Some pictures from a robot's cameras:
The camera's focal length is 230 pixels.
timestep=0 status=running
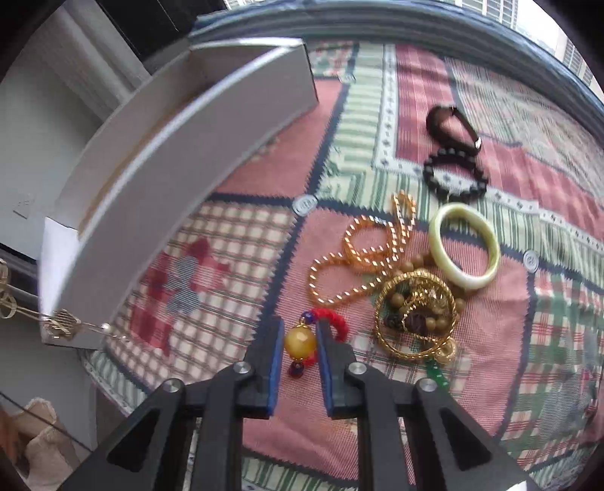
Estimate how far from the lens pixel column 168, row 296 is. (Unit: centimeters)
Roughly 21.7 cm.
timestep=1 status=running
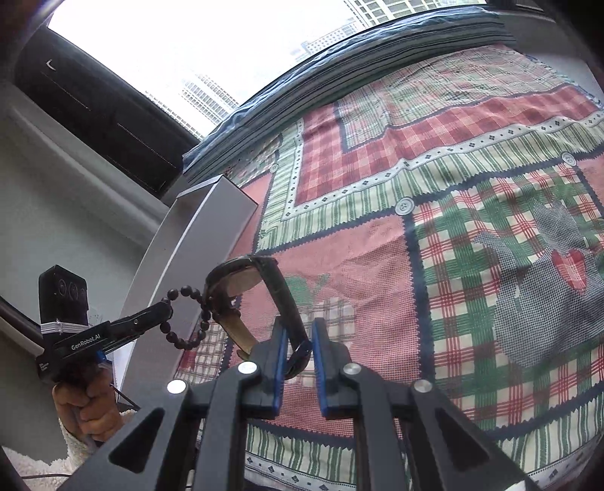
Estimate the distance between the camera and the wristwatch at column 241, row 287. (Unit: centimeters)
Roughly 13.7 cm.
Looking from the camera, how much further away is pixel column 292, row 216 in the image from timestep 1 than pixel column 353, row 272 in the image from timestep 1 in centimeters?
Roughly 12.2 cm.
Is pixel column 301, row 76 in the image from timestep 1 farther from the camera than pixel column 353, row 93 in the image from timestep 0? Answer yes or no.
Yes.
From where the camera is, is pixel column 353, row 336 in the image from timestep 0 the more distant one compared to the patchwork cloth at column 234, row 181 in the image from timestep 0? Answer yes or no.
No.
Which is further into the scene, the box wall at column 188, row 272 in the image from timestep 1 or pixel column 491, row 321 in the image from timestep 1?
The box wall at column 188, row 272 in the image from timestep 1.
